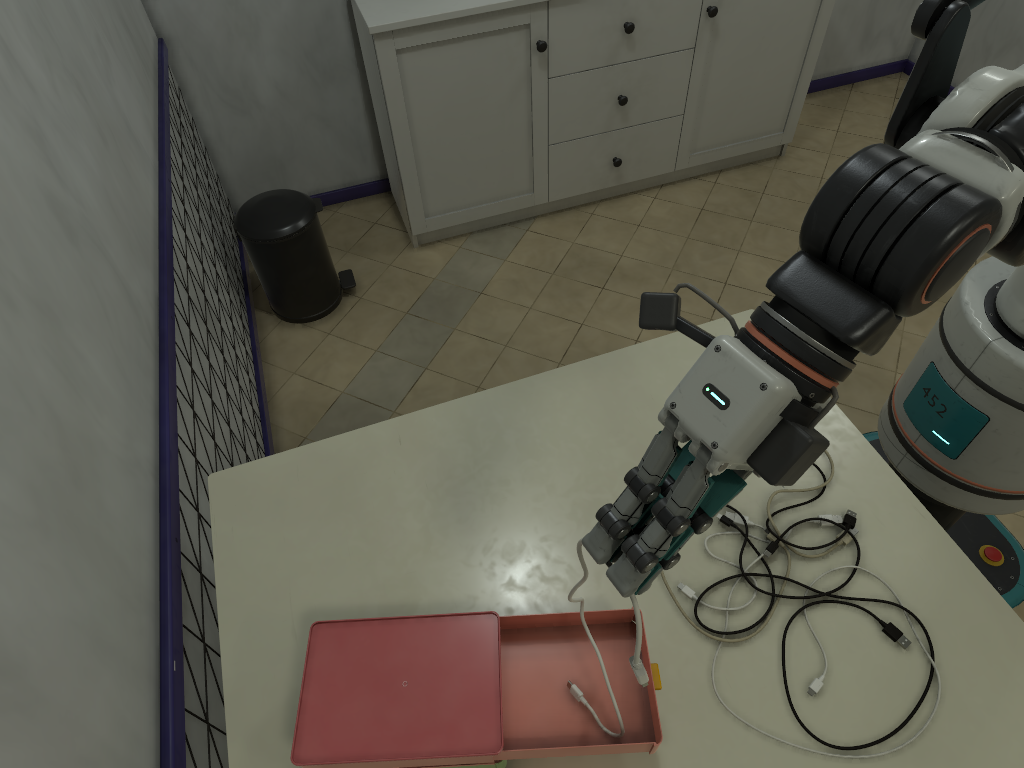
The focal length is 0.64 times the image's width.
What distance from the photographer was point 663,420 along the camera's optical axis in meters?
0.402

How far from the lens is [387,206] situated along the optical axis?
265.0 centimetres

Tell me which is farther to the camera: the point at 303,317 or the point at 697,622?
the point at 303,317

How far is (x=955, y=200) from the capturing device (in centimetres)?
32.1

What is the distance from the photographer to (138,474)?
3.173ft

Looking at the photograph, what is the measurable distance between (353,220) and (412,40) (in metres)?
0.839

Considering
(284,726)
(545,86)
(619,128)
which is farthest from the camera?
(619,128)

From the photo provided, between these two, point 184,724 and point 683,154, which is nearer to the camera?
point 184,724

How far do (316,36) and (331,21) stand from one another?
70mm

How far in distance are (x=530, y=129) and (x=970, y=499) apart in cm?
170.9

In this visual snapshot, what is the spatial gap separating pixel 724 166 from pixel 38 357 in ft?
8.321

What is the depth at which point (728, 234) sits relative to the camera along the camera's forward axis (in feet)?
8.033

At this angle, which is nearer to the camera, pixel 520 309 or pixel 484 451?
pixel 484 451

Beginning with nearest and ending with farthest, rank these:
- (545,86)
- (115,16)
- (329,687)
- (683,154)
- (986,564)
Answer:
(329,687) → (986,564) → (115,16) → (545,86) → (683,154)

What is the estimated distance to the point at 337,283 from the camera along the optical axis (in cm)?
227.5

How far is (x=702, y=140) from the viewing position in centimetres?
253.8

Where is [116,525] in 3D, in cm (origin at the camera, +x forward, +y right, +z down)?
(85.3, -50.7, 18.1)

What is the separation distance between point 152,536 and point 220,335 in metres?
0.896

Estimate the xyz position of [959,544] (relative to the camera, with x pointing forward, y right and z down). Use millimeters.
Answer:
(1443, 970, 348)

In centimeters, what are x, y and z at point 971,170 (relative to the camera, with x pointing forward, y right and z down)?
(35.0, 24.2, -11.2)

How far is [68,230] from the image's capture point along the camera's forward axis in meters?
0.974

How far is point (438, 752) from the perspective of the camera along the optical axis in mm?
680

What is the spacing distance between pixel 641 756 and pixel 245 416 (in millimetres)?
1354
